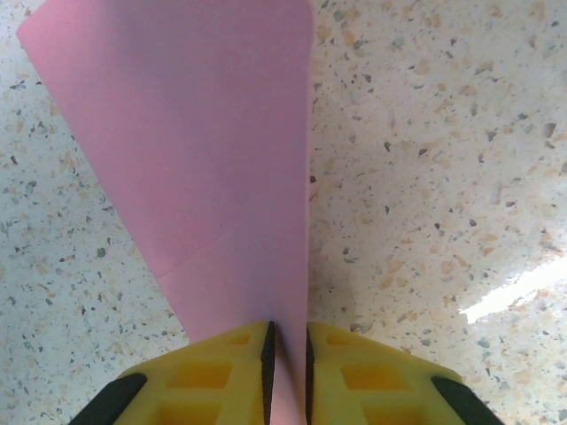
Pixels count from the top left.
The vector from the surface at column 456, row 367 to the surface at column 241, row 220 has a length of 7 cm.
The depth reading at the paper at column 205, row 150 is 10 cm.
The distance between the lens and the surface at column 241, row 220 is 10 cm.
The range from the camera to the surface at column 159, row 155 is 11 cm.
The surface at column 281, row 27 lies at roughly 10 cm from the camera.
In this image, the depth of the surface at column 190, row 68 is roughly 10 cm.
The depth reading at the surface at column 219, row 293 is 11 cm.
